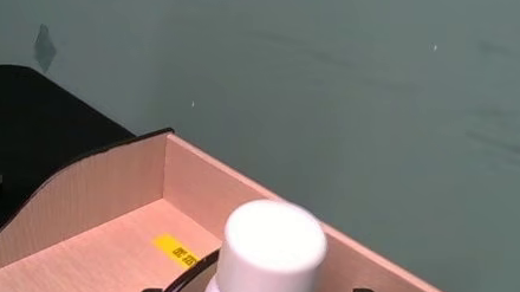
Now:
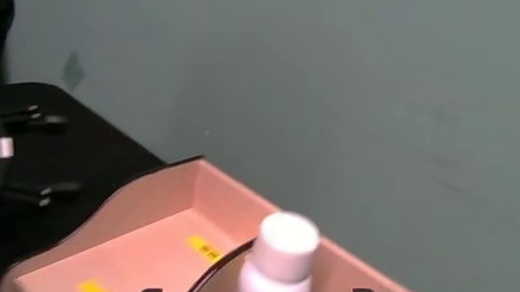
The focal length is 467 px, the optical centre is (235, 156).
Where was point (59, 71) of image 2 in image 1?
[31, 50]
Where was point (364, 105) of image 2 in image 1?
[384, 50]
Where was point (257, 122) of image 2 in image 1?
[249, 86]
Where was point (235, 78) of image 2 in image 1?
[220, 34]
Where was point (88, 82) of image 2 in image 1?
[59, 59]
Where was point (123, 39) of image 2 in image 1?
[92, 3]
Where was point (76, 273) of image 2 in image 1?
out of view
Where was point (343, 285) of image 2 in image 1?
out of view
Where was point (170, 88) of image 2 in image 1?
[148, 55]
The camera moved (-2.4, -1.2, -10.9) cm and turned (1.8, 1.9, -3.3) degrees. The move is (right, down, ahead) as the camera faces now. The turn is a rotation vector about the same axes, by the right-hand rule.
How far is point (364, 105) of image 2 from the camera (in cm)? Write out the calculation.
Match in image 1: (384, 50)
Lens distortion: small
With the camera's turn undone = (384, 50) rotated by (-1.8, -1.9, 3.3) degrees = (372, 74)
Disparity in y = 74 - 105 = -31 px
Pixels from centre = 74 - 156 = -82 px
Depth = (focal length × move down - pixels from centre × move ahead) / disparity = (467 × (-1.2) - (-82) × (-10.9)) / (-31) = (-560.4 - 893.8) / (-31) = -1454.2 / (-31) = 46.9 cm
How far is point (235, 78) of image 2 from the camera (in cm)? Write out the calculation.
Match in image 1: (220, 34)
Lens distortion: small
With the camera's turn undone = (220, 34) rotated by (-1.8, -1.9, 3.3) degrees = (211, 48)
Disparity in y = 48 - 78 = -30 px
Pixels from centre = 48 - 156 = -108 px
Depth = (focal length × move down - pixels from centre × move ahead) / disparity = (467 × (-1.2) - (-108) × (-10.9)) / (-30) = (-560.4 - 1177.2) / (-30) = -1737.6 / (-30) = 57.9 cm
